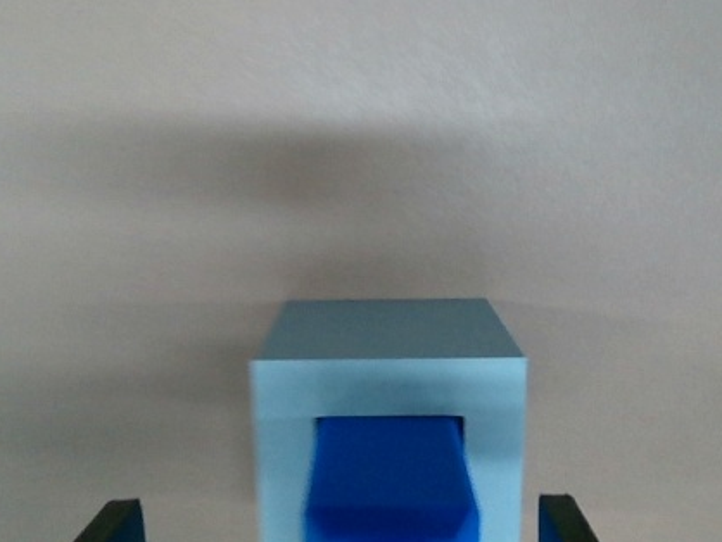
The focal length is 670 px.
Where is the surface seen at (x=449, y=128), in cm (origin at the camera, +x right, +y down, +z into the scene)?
(3.8, -6.0, 28.1)

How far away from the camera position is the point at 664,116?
278mm

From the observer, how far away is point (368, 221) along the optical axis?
289 mm

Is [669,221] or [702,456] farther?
[702,456]

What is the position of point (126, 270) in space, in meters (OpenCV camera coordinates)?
(-0.102, 0.000, 0.295)

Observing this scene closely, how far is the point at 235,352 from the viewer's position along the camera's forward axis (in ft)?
0.990

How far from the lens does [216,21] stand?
0.274 meters

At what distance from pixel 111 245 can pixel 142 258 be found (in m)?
0.014

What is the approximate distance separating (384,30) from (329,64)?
0.088ft

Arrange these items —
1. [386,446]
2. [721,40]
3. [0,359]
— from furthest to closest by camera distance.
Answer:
[0,359]
[721,40]
[386,446]

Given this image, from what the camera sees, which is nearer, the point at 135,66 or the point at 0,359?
the point at 135,66

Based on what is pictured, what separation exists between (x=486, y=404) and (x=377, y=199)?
106 mm

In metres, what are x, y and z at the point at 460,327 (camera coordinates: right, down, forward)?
(0.038, 0.021, 0.252)

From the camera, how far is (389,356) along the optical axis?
220 millimetres

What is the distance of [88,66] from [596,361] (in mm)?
255

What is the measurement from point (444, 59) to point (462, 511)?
0.183 meters

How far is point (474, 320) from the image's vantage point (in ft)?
0.853

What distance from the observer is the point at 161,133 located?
0.283 metres

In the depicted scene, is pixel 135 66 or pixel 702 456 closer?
pixel 135 66

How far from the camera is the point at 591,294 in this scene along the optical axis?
0.964ft

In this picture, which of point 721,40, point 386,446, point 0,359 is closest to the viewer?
point 386,446

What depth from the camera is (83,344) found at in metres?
0.302

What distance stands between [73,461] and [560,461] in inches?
8.94
